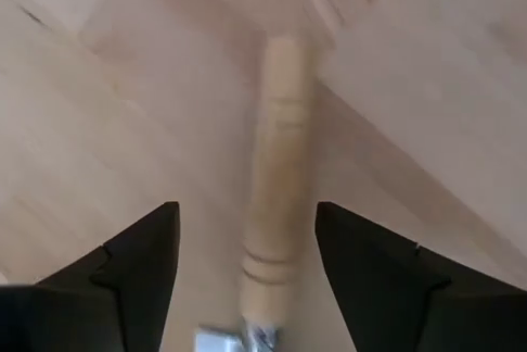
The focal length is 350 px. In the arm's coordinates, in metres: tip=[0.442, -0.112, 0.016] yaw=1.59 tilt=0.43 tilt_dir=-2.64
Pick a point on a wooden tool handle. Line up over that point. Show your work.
Wooden tool handle: at (279, 167)
Where the gripper would land: (257, 213)
Offset right in the picture ~ 0.008 m
Offset up in the picture ~ 0.017 m
Picture right, in the arm's axes = (cos(yaw), sin(yaw)) = (cos(1.59), sin(1.59)) = (-0.019, 1.000)
Picture up, in the arm's axes = (-sin(yaw), cos(yaw)) = (-1.000, -0.019)
Move = offset right * picture right + offset up * picture up = 0.008 * (-0.019, 1.000) + 0.017 * (-1.000, -0.019) = (-0.017, 0.008) m
Target = tip + move = (0.442, -0.112) + (-0.017, 0.008) = (0.425, -0.104) m
Distance to move = sqrt((-0.017)**2 + 0.008**2) = 0.019 m
Lined up before moving (within 0.02 m)? 0.019 < 0.02, so yes
